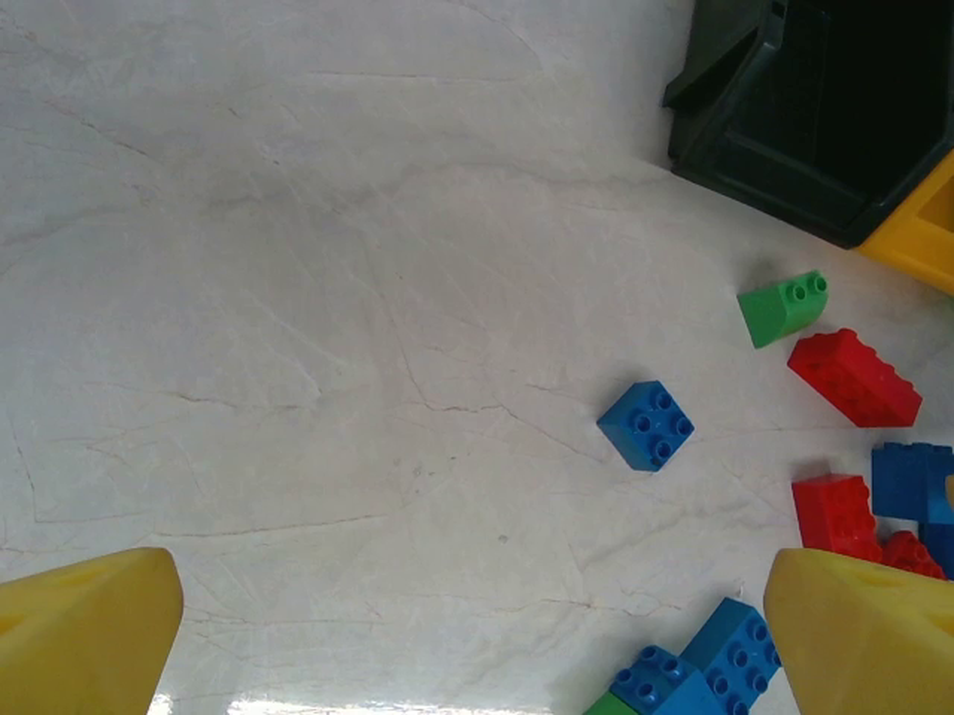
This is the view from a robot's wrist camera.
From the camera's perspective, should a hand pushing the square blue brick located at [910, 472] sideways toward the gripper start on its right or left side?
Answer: Right.
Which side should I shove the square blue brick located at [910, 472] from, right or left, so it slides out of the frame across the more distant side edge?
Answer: Right.
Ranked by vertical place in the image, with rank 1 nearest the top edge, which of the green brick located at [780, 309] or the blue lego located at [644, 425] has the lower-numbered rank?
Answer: The green brick.
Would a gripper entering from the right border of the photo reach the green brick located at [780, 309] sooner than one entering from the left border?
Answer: Yes.
